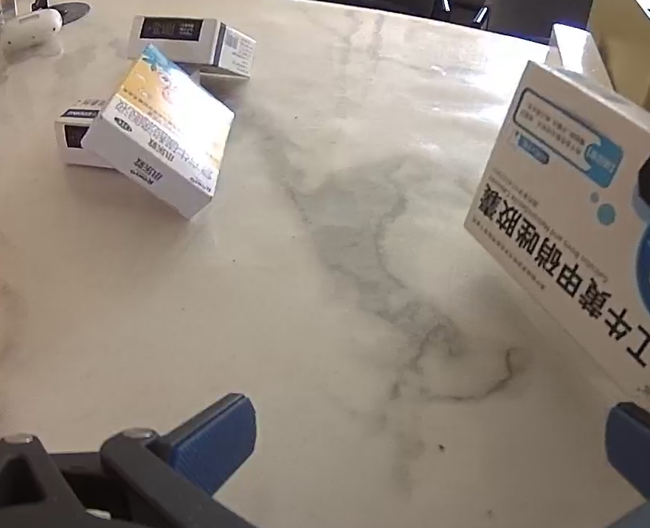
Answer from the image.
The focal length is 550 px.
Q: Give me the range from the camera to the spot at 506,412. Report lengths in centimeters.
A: 19.8cm
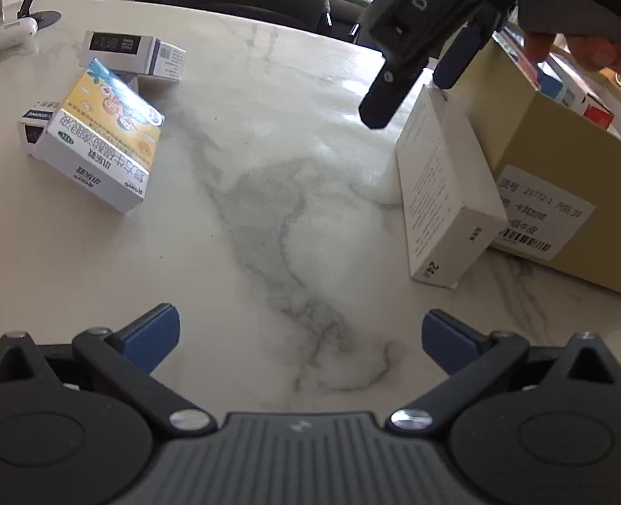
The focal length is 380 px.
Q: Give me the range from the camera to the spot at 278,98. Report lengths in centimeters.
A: 32.1cm
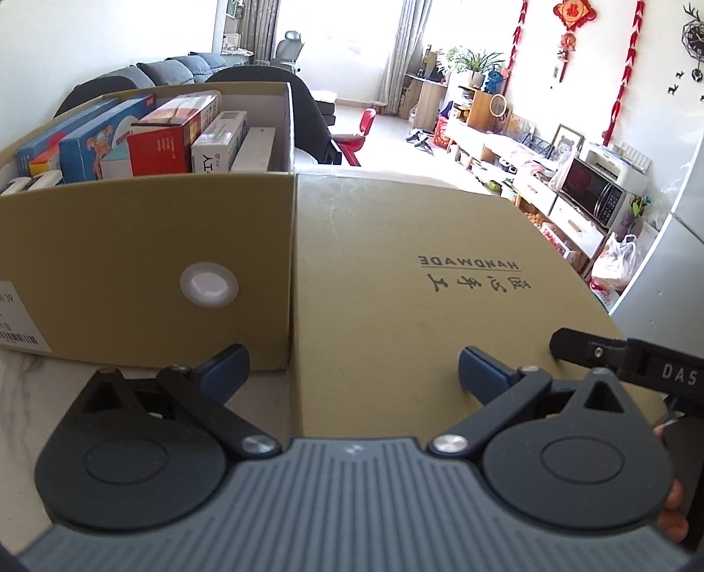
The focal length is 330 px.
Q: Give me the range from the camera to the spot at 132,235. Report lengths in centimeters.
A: 10.5cm
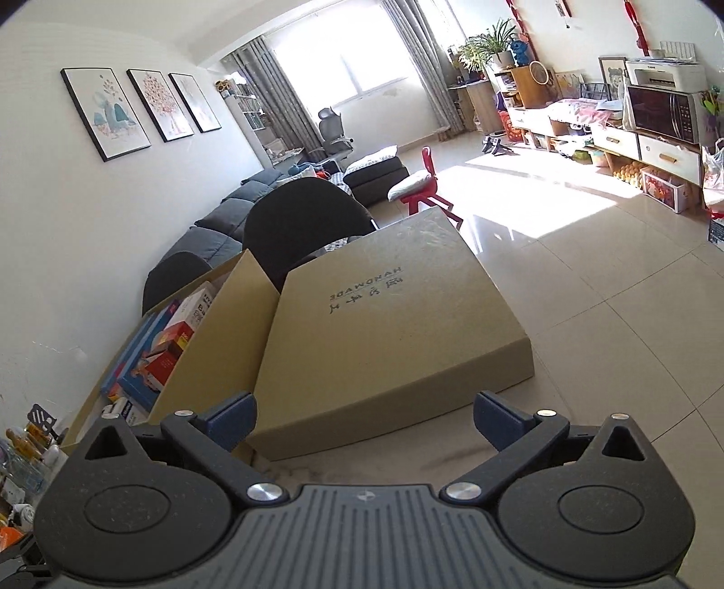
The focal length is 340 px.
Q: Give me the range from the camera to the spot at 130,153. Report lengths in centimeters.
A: 100.4cm
